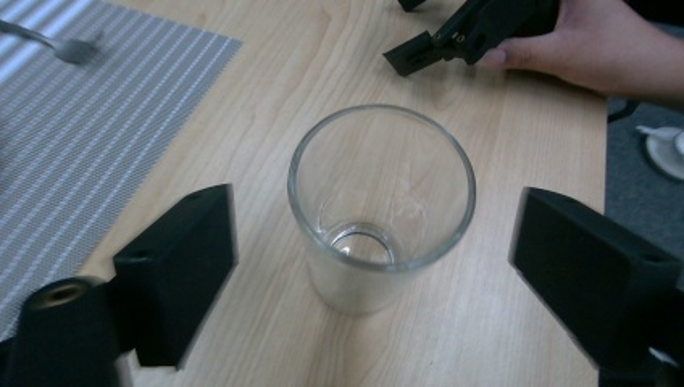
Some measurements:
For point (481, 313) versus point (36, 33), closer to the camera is point (481, 313).
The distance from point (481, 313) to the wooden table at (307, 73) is 21.7 centimetres.
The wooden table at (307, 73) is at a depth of 28.6 centimetres.
